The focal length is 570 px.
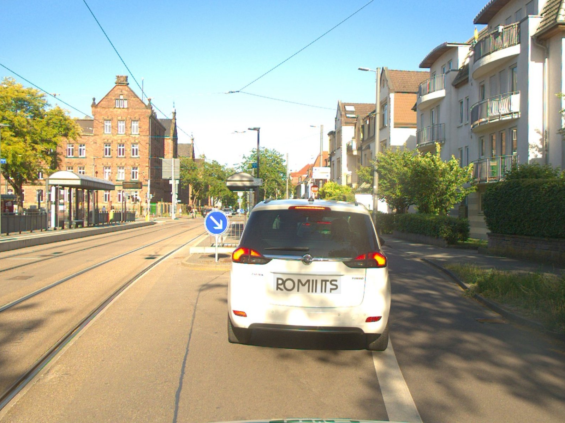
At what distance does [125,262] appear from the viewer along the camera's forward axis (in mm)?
16081

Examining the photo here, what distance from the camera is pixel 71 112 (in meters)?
56.1

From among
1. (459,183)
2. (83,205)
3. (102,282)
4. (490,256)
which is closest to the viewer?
(102,282)

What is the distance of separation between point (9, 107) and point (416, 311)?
58.0m

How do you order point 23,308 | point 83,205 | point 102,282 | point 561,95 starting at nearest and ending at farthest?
point 23,308 → point 102,282 → point 561,95 → point 83,205

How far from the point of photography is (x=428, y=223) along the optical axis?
2534 centimetres

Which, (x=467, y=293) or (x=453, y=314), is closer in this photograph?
(x=453, y=314)

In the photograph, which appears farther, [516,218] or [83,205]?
[83,205]

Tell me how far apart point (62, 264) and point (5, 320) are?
310 inches

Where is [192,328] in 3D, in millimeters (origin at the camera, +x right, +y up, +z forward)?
(-1168, -1457, 7443)

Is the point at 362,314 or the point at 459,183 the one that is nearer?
the point at 362,314

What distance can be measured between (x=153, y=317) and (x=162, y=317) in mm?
136

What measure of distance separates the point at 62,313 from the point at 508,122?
2387cm

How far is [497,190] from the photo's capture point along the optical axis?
1861 cm

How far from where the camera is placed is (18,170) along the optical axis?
51.6m

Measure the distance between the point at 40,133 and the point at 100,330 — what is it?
53.5 meters

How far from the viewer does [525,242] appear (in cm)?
1687

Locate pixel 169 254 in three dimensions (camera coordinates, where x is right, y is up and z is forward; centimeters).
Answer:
(-387, -141, 1960)

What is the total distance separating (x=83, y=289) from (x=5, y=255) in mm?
9246

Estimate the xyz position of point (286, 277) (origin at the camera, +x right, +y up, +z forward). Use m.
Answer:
(0.04, -0.66, 5.91)

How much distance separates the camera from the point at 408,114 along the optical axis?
49945 mm

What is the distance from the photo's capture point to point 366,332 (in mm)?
6337

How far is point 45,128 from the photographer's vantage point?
55.9 meters
